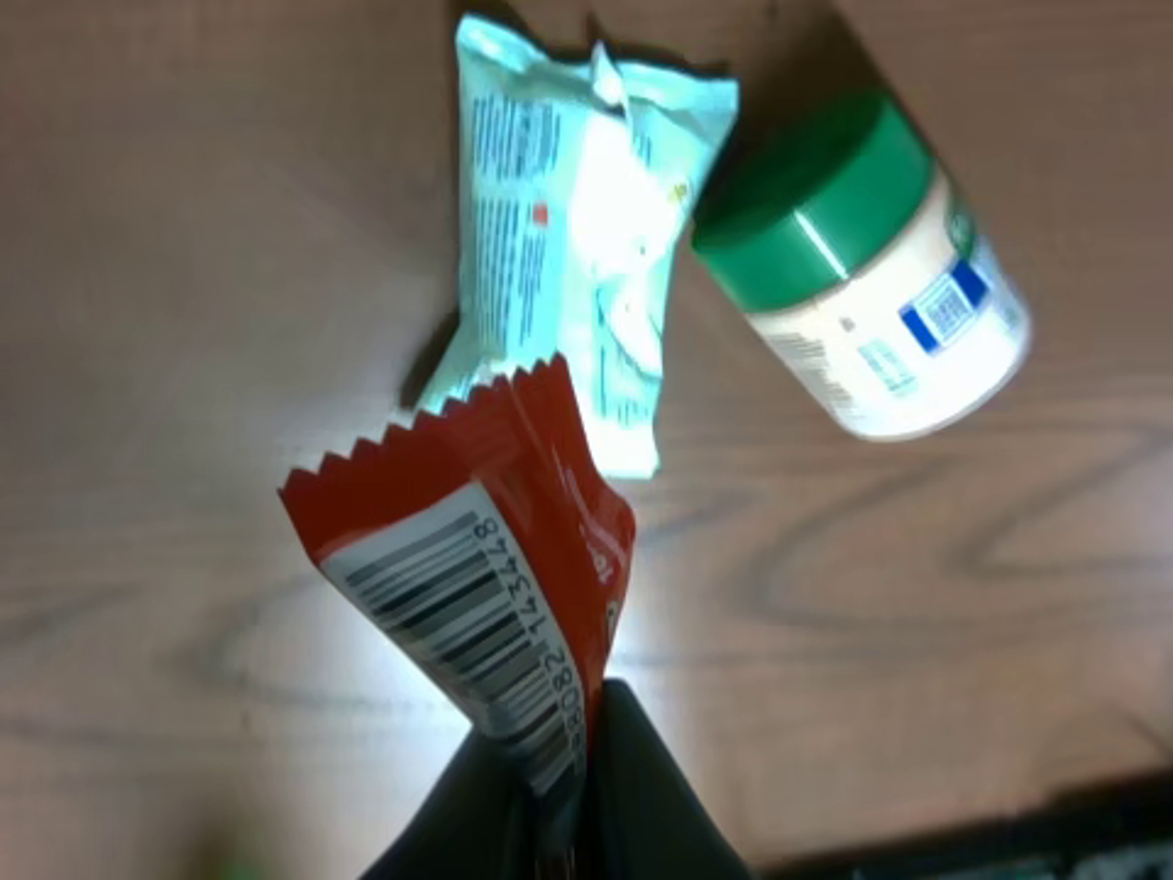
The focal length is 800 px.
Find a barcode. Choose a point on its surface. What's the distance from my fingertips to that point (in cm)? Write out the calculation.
Where the fingertips would meet: at (546, 722), depth ~ 9.5 cm
Barcode: at (436, 575), depth ~ 6.6 cm
Ahead = object depth - fingertip depth = 6.6 - 9.5 = -2.9 cm
Right of the fingertips ~ -0.9 cm
Down from the fingertips ~ -2.3 cm
Straight-line distance = sqrt(ahead**2 + right**2 + down**2) = sqrt((-2.9)**2 + (-0.9)**2 + (-2.3)**2) = 3.8 cm
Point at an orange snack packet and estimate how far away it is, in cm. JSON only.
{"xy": [463, 524], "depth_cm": 6.6}
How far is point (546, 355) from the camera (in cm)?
23.1
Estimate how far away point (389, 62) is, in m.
0.227
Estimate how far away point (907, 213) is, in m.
0.202
